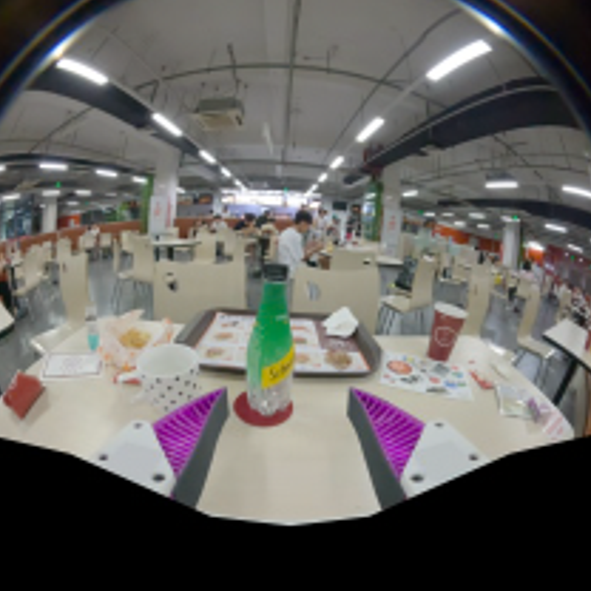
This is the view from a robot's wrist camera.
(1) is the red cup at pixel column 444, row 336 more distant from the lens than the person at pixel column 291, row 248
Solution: Nope
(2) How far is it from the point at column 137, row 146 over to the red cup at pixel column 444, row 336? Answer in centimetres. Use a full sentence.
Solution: distance from the point at column 137, row 146 to the red cup at pixel column 444, row 336 is roughly 700.4 cm
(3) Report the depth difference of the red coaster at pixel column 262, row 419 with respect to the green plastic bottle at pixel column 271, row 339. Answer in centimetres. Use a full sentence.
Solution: The depth of the red coaster at pixel column 262, row 419 exceeds that of the green plastic bottle at pixel column 271, row 339 by 4.3 cm.
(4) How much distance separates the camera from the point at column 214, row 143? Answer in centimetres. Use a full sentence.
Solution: The range from the camera to the point at column 214, row 143 is 529.0 cm.
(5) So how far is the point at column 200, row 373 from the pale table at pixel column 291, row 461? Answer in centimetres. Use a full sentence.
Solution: Taking depth into account, the point at column 200, row 373 and the pale table at pixel column 291, row 461 are 23.7 cm apart.
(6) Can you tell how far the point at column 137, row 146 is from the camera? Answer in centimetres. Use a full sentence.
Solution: In camera coordinates, the point at column 137, row 146 has a depth of 440.5 cm.
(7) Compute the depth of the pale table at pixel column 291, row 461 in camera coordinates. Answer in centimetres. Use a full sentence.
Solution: The distance from the camera to the pale table at pixel column 291, row 461 is 25.1 cm.
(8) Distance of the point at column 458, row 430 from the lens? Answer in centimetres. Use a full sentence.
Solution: In this image, the depth of the point at column 458, row 430 is roughly 28.4 cm.
